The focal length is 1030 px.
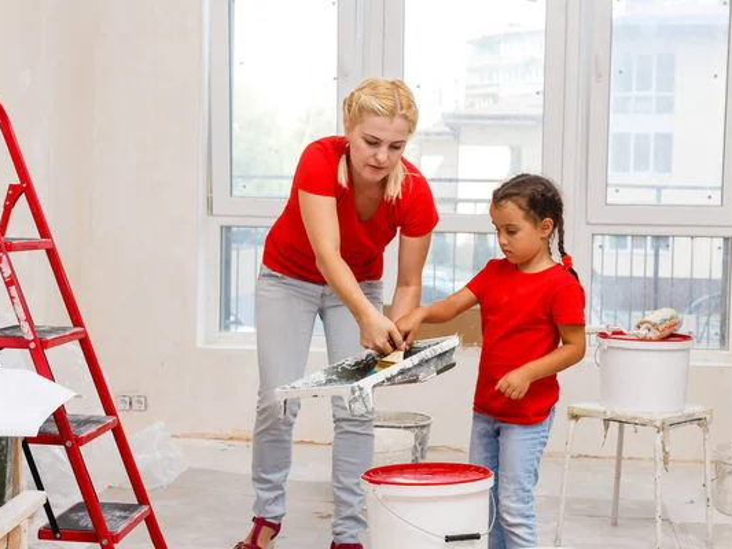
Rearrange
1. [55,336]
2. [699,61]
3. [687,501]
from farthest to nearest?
[699,61] > [687,501] > [55,336]

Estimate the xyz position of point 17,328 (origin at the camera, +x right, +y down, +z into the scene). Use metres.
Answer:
(-0.79, 0.12, 2.34)

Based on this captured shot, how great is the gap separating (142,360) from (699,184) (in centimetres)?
240

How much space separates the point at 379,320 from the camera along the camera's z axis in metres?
2.36

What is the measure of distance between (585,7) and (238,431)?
224cm

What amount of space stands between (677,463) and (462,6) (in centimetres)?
203

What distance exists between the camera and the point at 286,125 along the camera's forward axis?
438 cm

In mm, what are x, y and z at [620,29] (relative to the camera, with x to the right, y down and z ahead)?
(1020, -984, 4131)

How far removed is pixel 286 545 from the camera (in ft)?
9.64

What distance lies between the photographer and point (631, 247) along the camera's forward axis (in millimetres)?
4212

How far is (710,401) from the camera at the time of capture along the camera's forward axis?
4.04m

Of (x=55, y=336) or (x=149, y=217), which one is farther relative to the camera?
(x=149, y=217)

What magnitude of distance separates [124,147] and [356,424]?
2.12 meters

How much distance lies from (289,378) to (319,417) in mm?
1654

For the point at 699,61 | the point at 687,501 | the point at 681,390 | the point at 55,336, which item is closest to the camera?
the point at 55,336

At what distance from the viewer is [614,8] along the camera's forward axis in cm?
412

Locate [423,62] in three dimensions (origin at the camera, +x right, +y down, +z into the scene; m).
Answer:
(0.24, -0.88, 4.25)

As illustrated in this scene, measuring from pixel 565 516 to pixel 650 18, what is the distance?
2.05 metres

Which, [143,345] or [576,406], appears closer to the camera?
[576,406]

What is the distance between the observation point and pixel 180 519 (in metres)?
3.18

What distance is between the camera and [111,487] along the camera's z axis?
137 inches

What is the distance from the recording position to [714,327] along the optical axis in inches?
165

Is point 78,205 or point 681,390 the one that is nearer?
point 681,390
